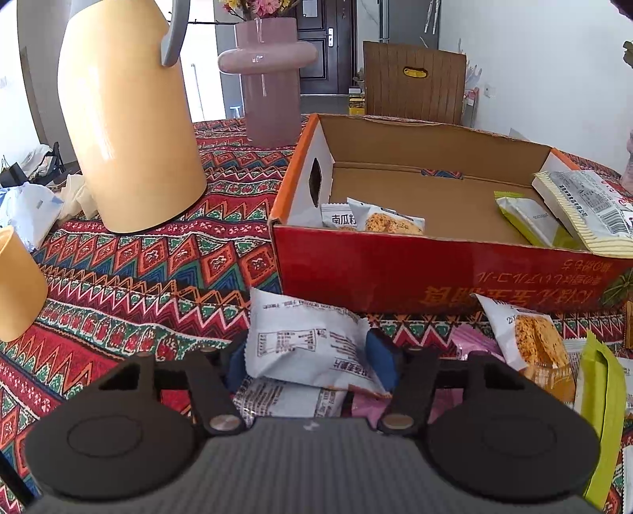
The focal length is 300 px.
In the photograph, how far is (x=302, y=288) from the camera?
0.179m

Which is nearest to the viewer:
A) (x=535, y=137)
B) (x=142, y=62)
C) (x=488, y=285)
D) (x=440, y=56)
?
(x=488, y=285)

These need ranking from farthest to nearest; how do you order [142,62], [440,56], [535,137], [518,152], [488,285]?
1. [535,137]
2. [440,56]
3. [518,152]
4. [142,62]
5. [488,285]

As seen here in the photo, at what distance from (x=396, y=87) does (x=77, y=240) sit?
1.086 m

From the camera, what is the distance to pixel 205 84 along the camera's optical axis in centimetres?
220.3

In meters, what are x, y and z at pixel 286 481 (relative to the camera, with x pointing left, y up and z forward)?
(0.005, -0.039, 0.042)

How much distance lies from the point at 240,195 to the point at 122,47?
20.7 centimetres

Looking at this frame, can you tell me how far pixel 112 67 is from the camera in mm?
166

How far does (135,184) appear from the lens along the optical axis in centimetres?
24.2

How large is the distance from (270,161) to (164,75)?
0.192 metres

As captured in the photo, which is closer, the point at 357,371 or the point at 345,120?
the point at 357,371

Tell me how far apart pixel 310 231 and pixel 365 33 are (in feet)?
15.286

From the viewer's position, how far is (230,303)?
201mm

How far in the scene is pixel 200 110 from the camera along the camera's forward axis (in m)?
2.365

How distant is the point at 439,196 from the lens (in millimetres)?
300

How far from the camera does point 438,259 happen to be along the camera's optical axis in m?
0.147

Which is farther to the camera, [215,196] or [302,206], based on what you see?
[215,196]

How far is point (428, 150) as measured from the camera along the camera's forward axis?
0.322 meters

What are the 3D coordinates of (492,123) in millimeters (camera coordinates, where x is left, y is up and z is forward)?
(-1072, 832, 1377)

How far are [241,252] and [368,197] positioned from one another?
5.72 inches

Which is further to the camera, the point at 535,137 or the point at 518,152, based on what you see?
the point at 535,137

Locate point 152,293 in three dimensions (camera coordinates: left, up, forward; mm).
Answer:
(128, -24, 211)

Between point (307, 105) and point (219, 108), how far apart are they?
156.8 centimetres
